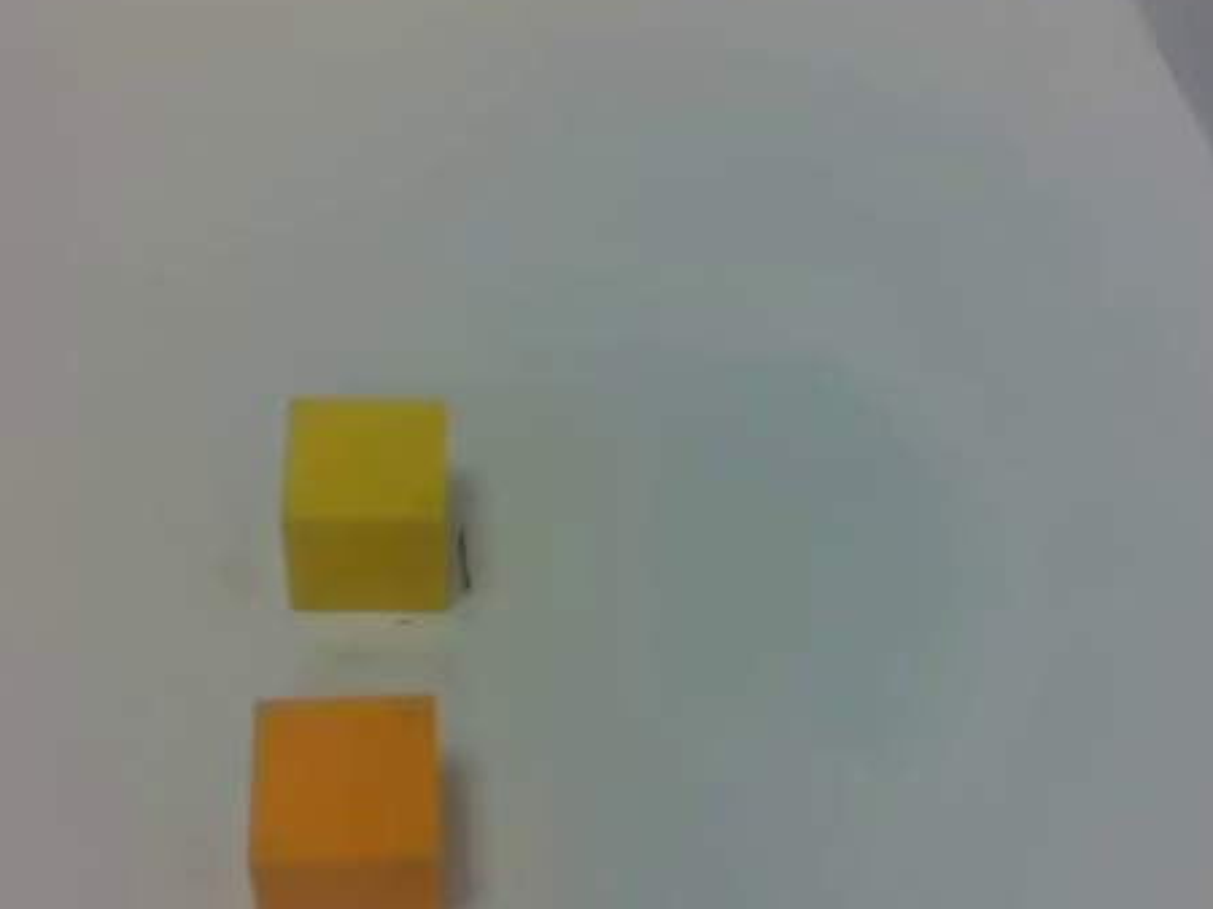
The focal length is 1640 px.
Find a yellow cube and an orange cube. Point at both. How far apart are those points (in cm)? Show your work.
Yellow cube: pixel (365, 459), depth ≈ 41.5 cm
Orange cube: pixel (343, 788), depth ≈ 35.6 cm
Difference across the image ≈ 7.5 cm
Depth difference = 41.5 - 35.6 = 5.9 cm
Straight-line distance = sqrt(difference across the image^2 + depth difference^2) = sqrt(7.5^2 + 5.9^2) = 9.5 cm
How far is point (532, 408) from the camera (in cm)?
48.9
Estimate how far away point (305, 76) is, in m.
0.568
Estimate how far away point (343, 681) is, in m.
0.423
